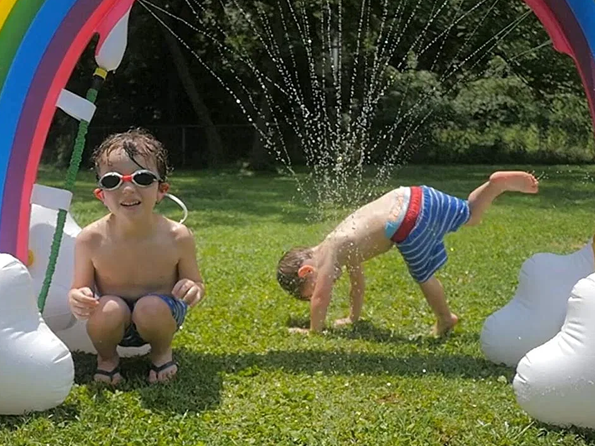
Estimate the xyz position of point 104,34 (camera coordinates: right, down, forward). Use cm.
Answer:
(-90, -88, 425)

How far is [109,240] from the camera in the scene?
4.04 metres

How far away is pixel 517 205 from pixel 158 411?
10.2m

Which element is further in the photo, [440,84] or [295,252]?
[440,84]

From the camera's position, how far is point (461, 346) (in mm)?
4918

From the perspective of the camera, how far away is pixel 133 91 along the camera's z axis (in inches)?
851

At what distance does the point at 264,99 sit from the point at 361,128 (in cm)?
219

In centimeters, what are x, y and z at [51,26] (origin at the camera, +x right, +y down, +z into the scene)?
(-110, -88, 410)

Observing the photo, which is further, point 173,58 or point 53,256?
point 173,58

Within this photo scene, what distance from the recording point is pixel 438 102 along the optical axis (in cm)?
2189

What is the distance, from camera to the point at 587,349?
336 cm

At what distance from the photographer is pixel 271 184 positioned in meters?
16.3

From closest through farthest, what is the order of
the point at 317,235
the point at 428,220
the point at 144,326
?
1. the point at 144,326
2. the point at 428,220
3. the point at 317,235

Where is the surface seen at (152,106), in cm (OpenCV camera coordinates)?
(-349, -279, 2193)

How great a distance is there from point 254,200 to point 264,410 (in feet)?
32.6

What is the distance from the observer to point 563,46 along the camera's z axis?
4.23 metres

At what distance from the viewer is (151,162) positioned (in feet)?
13.1

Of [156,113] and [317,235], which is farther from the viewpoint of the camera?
[156,113]

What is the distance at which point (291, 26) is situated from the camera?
19118 millimetres

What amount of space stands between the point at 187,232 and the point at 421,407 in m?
1.28

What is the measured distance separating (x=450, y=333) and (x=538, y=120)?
60.6 feet

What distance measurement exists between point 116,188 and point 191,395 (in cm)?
94

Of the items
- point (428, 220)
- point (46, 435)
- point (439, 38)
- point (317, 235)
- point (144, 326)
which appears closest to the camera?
point (46, 435)
